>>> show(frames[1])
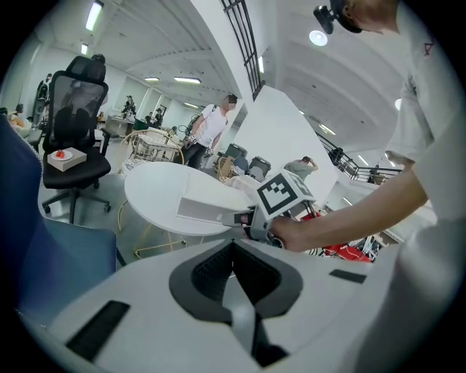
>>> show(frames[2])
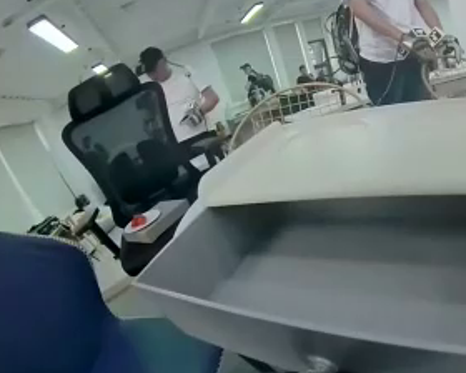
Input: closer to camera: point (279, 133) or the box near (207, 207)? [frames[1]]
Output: Of the box near (207, 207) and point (279, 133), the one nearer the lens is the box near (207, 207).
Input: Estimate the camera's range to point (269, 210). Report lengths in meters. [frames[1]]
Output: In camera coordinates, point (269, 210) has a depth of 0.16 meters.
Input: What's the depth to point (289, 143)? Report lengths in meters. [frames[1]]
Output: Seen from the camera, point (289, 143) lies at a depth of 3.31 meters.
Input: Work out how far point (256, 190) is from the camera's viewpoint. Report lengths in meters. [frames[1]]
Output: Point (256, 190) appears at a camera distance of 0.19 meters.
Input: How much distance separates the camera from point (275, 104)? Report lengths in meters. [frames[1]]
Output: The depth of point (275, 104) is 3.17 meters.
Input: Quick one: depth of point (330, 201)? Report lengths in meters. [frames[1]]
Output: Looking through the camera, point (330, 201) is about 5.27 meters away.
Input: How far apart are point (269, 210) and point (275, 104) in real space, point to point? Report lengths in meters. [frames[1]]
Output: Taking depth into account, point (269, 210) and point (275, 104) are 4.39 meters apart.
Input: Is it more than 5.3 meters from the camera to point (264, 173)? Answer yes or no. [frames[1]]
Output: no
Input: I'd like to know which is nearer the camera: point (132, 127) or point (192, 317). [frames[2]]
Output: Out of point (132, 127) and point (192, 317), closest to the camera is point (192, 317).
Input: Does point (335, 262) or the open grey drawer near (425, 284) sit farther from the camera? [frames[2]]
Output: Between point (335, 262) and the open grey drawer near (425, 284), the object deeper in the scene is point (335, 262).
